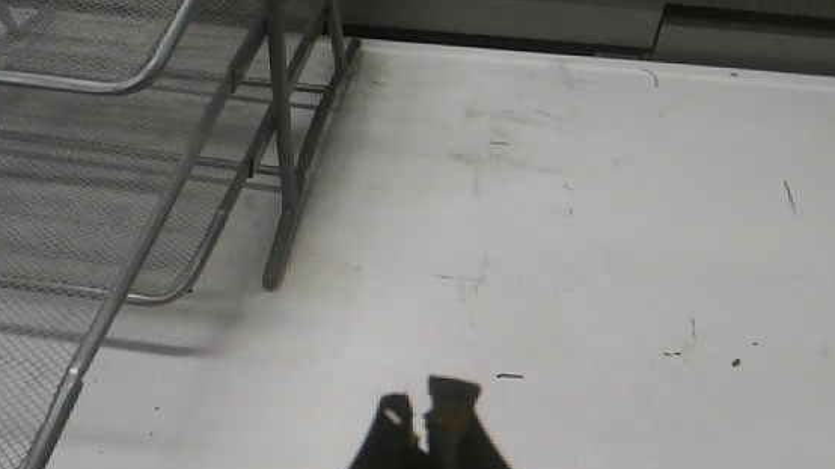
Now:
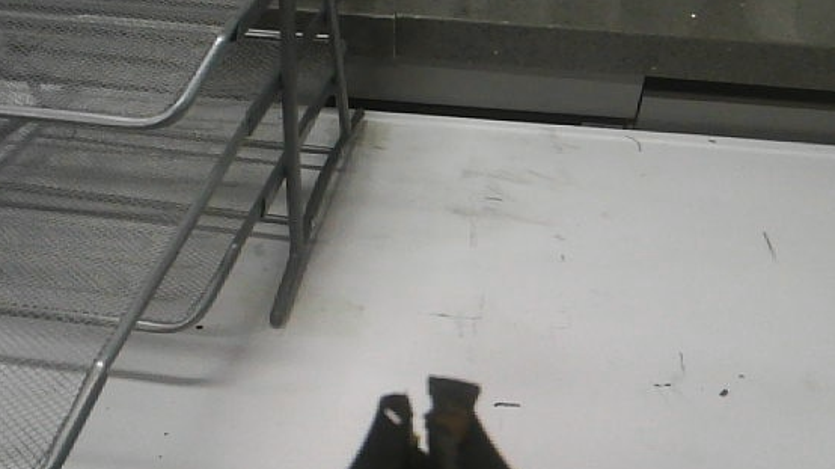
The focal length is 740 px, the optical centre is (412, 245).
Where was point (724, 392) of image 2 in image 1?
[736, 362]
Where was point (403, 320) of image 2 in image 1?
[402, 281]
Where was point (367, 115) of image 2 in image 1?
[363, 44]
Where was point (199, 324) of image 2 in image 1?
[188, 291]
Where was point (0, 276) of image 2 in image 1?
out of view
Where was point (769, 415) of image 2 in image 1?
[782, 387]
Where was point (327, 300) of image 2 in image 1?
[323, 259]
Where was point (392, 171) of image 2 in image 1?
[391, 110]
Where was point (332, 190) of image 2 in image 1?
[327, 134]
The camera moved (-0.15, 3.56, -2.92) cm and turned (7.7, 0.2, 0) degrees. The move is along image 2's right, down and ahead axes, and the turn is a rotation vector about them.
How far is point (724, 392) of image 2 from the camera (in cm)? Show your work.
In image 1: (736, 362)
Lens distortion: small
Corrected for the turn = (736, 362) rotated by (-7.7, -0.2, 0) degrees = (743, 467)
Disparity in y = 467 - 392 = 75 px
Pixels from centre = 467 - 245 = 222 px
Depth = (focal length · move down - pixels from centre · move ahead) / disparity = (740 · 3.56 - 222 · (-2.92)) / 75 = (2634.4 - (-648.24)) / 75 = 3282.64 / 75 = 43.8 cm
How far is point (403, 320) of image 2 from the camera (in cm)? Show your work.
In image 1: (402, 281)
Lens distortion: small
Corrected for the turn = (402, 281) rotated by (-7.7, -0.2, 0) degrees = (399, 382)
Disparity in y = 382 - 320 = 62 px
Pixels from centre = 382 - 245 = 137 px
Depth = (focal length · move down - pixels from centre · move ahead) / disparity = (740 · 3.56 - 137 · (-2.92)) / 62 = (2634.4 - (-400.04)) / 62 = 3034.44 / 62 = 48.9 cm
